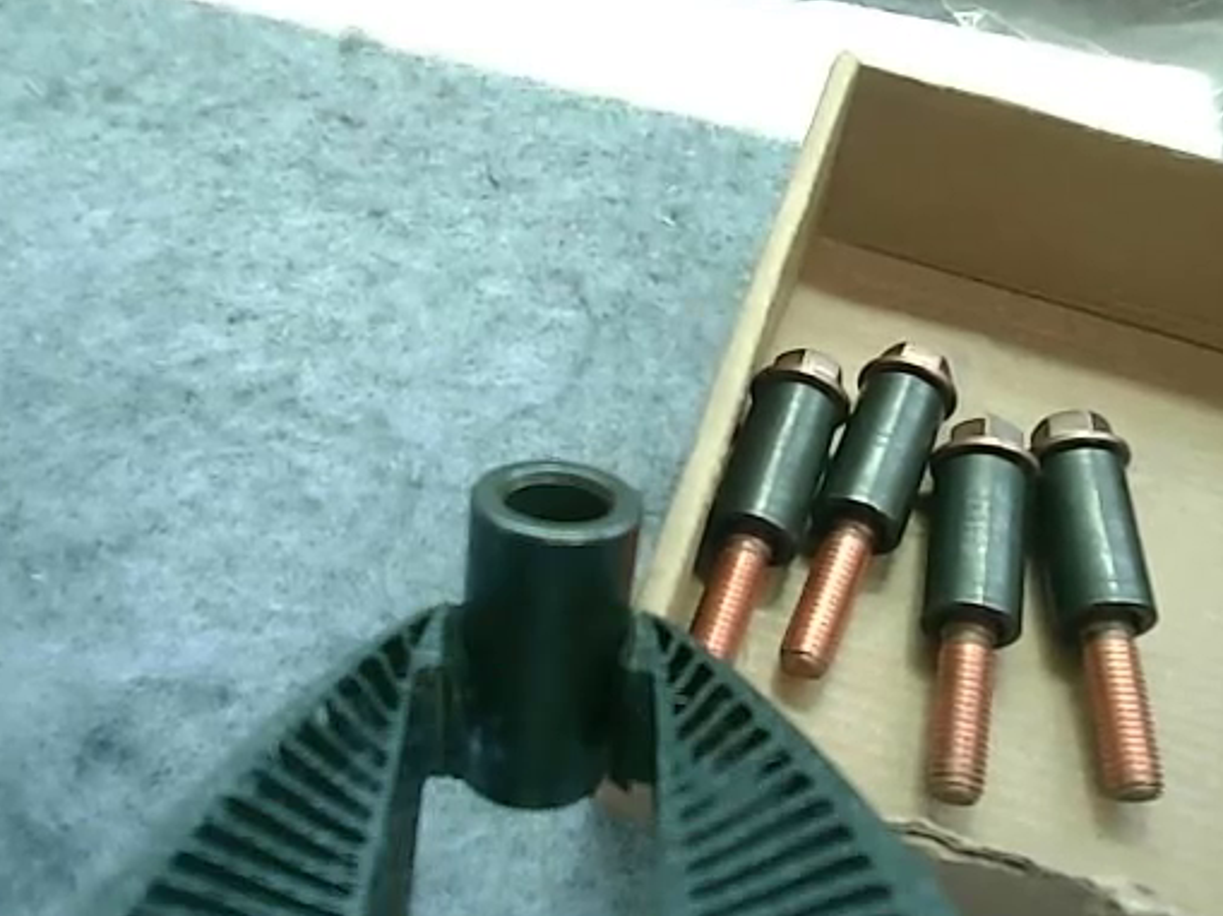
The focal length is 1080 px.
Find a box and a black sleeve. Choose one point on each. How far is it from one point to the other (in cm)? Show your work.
Box: pixel (1051, 219), depth ≈ 24.3 cm
Black sleeve: pixel (553, 621), depth ≈ 11.4 cm
Gap across the image ≈ 12.6 cm
Depth gap = 24.3 - 11.4 = 12.9 cm
Total distance = √(gap across the image² + depth gap²) = √(12.6² + 12.9²) = 18.0 cm
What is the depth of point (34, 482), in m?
0.211
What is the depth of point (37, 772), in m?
0.180
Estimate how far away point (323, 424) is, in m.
0.225
